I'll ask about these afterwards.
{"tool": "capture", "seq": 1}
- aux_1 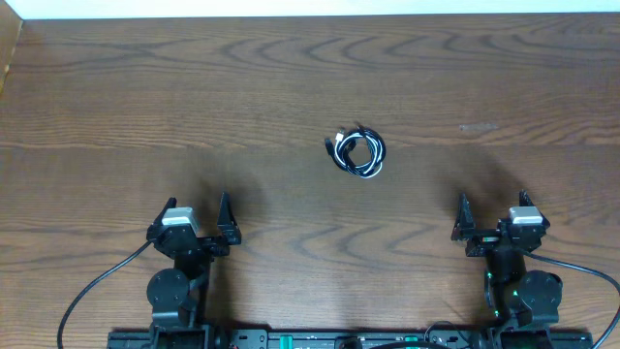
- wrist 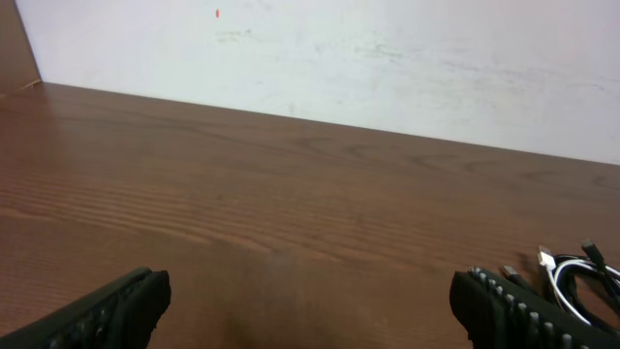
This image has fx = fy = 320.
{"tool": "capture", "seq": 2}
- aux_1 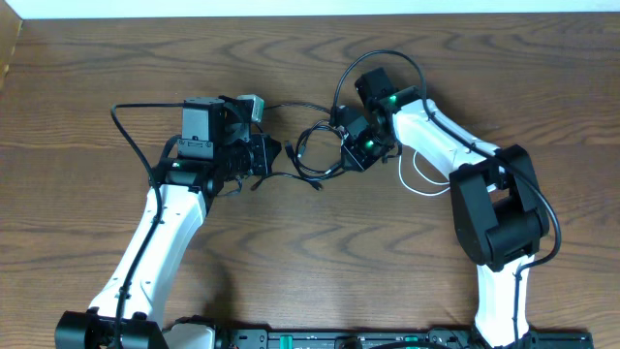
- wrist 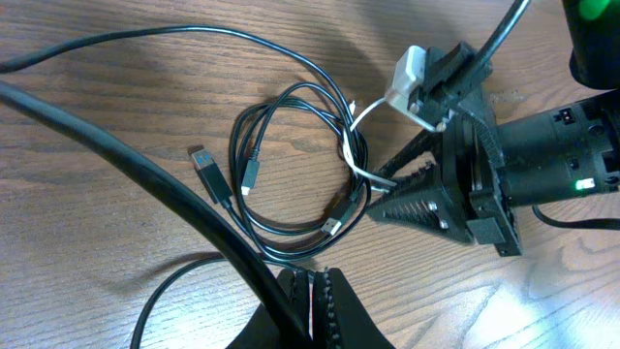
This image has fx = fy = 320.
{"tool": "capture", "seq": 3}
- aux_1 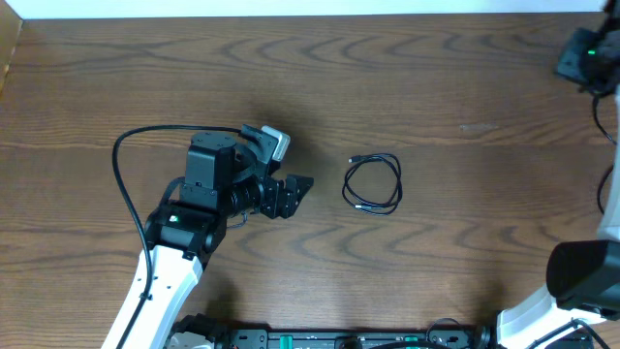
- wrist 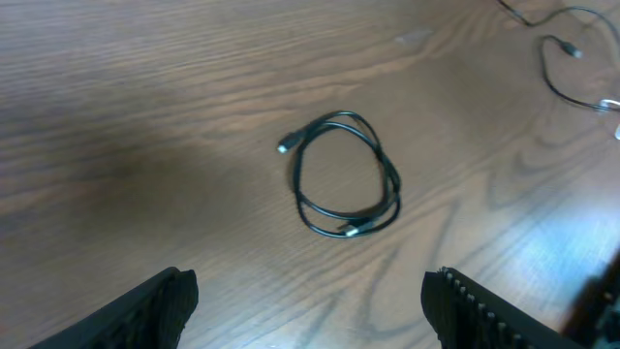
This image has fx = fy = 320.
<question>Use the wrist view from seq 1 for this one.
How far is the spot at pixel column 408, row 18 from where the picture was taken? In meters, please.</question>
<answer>0.510</answer>
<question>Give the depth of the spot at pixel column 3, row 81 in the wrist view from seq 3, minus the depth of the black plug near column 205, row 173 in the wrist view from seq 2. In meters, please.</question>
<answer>0.035</answer>
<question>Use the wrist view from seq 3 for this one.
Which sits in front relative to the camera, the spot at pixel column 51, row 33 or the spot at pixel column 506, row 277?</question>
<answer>spot at pixel column 51, row 33</answer>
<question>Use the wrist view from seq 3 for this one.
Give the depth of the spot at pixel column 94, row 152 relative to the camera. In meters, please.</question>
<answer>0.260</answer>
